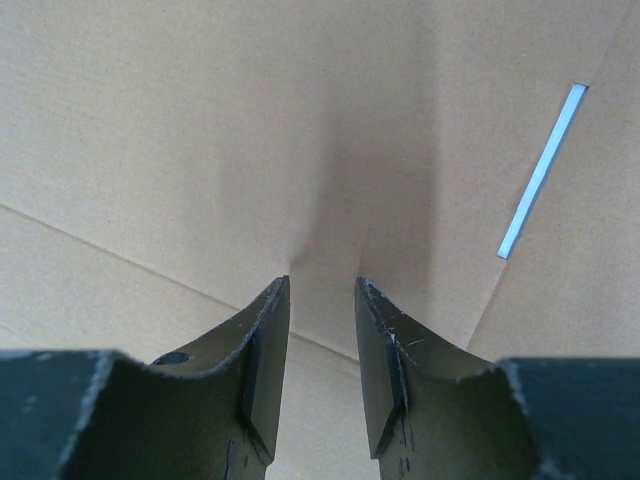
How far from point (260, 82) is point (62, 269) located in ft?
0.44

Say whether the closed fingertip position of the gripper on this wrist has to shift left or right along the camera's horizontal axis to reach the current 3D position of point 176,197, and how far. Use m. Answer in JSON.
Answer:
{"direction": "left", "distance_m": 0.062}

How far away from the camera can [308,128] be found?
147mm

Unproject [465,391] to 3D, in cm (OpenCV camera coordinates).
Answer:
(1.5, 1.6, 4.1)

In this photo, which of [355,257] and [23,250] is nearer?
[355,257]

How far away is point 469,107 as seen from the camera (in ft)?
0.43

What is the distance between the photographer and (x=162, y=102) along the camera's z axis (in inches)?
6.34

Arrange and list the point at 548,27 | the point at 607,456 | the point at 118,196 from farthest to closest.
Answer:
the point at 118,196 > the point at 548,27 > the point at 607,456

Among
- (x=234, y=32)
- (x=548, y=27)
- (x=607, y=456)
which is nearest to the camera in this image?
(x=607, y=456)

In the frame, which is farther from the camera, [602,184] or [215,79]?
[215,79]

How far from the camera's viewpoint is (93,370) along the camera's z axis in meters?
0.03

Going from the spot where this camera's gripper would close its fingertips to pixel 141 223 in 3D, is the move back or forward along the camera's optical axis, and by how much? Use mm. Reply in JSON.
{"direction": "forward", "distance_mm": 25}

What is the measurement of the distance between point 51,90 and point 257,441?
0.18m

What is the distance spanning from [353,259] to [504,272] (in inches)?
2.14

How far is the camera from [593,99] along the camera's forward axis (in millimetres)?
121

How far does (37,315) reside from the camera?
19.6 centimetres

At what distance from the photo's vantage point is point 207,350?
0.08m

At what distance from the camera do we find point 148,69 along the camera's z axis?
160 millimetres

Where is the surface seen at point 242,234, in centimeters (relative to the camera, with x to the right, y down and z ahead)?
(-3.4, -0.3, 16.2)

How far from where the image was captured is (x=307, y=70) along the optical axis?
14.3cm

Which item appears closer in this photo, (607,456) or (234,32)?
(607,456)

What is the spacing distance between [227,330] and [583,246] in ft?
0.39

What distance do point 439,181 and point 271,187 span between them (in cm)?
6.4

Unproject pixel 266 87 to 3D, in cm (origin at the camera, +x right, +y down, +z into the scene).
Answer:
(-2.2, -5.9, 14.8)

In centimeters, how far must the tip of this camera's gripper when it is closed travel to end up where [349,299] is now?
1.4

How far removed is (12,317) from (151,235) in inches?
3.88

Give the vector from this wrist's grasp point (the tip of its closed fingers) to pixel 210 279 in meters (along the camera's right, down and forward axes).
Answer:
(-0.048, -0.001, 0.020)
